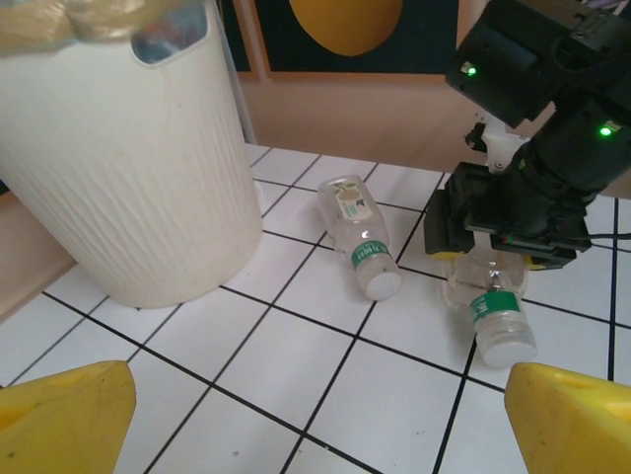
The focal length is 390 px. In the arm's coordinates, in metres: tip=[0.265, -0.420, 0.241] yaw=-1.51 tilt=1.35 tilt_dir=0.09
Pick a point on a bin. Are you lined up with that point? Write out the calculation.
Bin: at (128, 178)
Spot straight below the gripper: below the image
Offset right in the image: about -0.166 m
Offset up in the image: about 0.230 m
Image right, in the arm's axes = (cos(yaw), sin(yaw)) = (cos(-1.51), sin(-1.51)) = (0.061, -0.998)
Image up, in the arm's axes = (-sin(yaw), cos(yaw)) = (0.998, 0.061)
Move = offset right * image right + offset up * image up = -0.166 * (0.061, -0.998) + 0.230 * (0.998, 0.061) = (0.219, 0.180) m
Target = tip + move = (0.265, -0.420) + (0.219, 0.180) = (0.484, -0.240) m
Length of the move = sqrt(0.219^2 + 0.180^2) = 0.283 m
Lined up (within 0.02 m)? 0.283 >= 0.02, so no
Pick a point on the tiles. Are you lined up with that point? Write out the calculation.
Tiles: at (295, 366)
Spot straight below the gripper: below the image
Offset right in the image: about -0.056 m
Offset up in the image: about 0.153 m
Image right, in the arm's axes = (cos(yaw), sin(yaw)) = (cos(-1.51), sin(-1.51)) = (0.061, -0.998)
Image up, in the arm's axes = (-sin(yaw), cos(yaw)) = (0.998, 0.061)
Move = offset right * image right + offset up * image up = -0.056 * (0.061, -0.998) + 0.153 * (0.998, 0.061) = (0.149, 0.065) m
Target = tip + move = (0.265, -0.420) + (0.149, 0.065) = (0.414, -0.355) m
Length of the move = sqrt(0.149^2 + 0.065^2) = 0.163 m
Lined up (within 0.02 m)? 0.163 >= 0.02, so no
